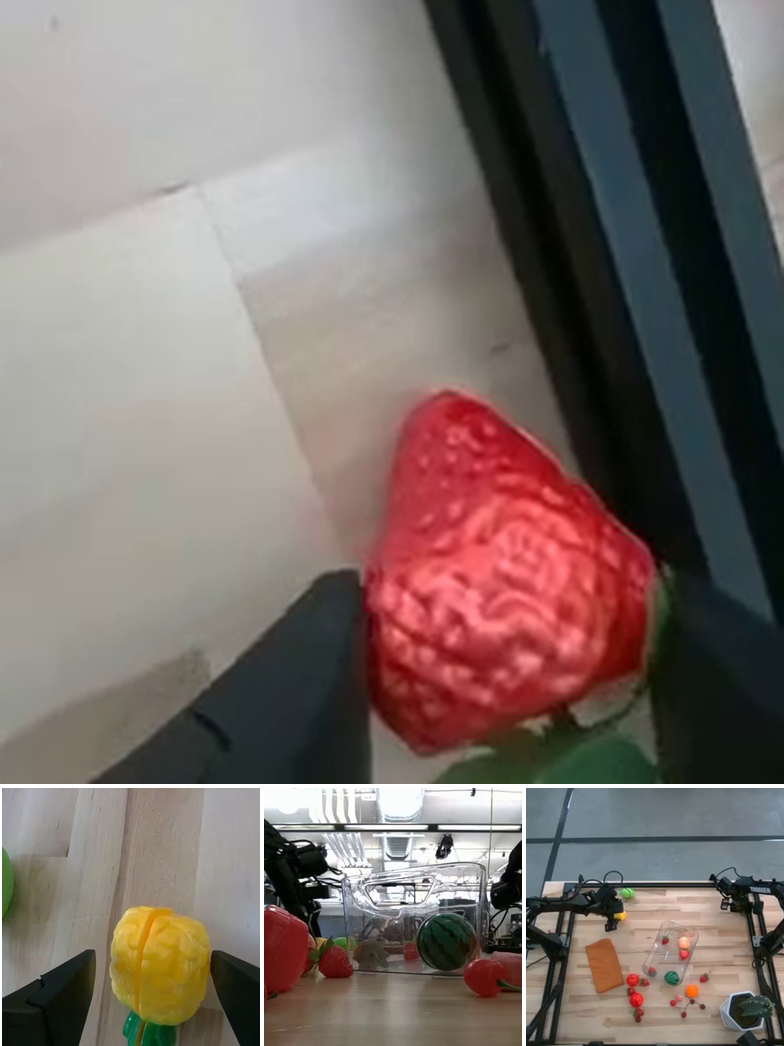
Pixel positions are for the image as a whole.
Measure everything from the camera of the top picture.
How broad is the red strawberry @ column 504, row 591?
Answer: 2.8 cm
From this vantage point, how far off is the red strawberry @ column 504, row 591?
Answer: 9.4 cm
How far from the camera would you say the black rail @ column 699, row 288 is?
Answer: 10.4 cm
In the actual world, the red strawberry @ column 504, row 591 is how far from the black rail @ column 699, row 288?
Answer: 3.7 cm
